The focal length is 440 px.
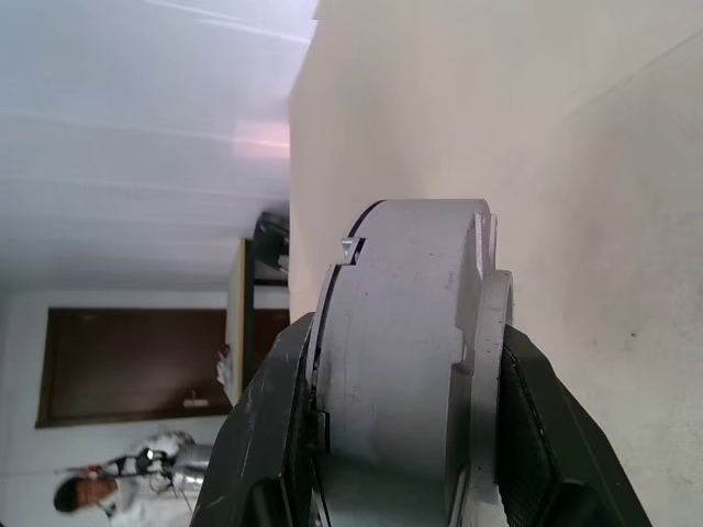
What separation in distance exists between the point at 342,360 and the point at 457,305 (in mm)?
21

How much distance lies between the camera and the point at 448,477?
0.07 meters

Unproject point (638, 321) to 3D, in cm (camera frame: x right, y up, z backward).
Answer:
(10.8, -2.1, -15.8)

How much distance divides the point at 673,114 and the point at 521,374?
13.7 centimetres

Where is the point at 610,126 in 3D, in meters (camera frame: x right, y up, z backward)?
(0.107, 0.056, -0.175)

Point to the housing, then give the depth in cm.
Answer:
(406, 351), 6.9 cm

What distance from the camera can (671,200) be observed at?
0.15 meters

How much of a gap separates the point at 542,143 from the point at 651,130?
56 mm

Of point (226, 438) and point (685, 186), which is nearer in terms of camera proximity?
point (226, 438)

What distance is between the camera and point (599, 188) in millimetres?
178

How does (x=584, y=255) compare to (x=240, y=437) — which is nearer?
(x=240, y=437)

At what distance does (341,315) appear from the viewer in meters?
0.07

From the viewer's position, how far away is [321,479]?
0.238 ft

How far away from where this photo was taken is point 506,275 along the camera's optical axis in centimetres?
8.7

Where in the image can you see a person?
(78, 496)

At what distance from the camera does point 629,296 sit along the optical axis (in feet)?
0.53

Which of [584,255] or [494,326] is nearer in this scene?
[494,326]

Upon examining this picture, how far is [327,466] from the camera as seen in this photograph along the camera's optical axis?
2.81 inches

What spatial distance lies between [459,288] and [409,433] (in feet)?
0.08
